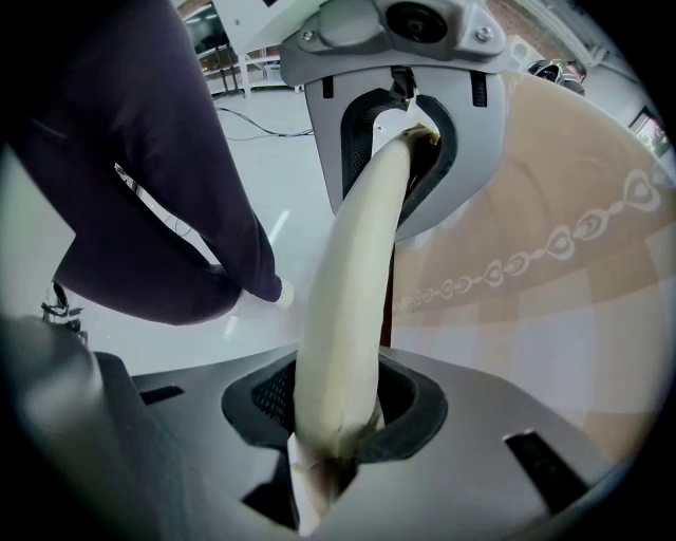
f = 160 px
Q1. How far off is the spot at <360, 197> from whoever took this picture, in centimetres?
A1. about 7.5 cm

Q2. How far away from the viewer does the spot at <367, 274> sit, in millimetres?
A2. about 65 mm

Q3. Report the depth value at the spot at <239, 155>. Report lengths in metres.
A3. about 0.998 m

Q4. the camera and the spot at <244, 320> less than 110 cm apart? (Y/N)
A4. Y

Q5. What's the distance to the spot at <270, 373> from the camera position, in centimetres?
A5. about 6.2 cm

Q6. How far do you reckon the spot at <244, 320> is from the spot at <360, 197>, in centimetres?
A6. about 83.9 cm

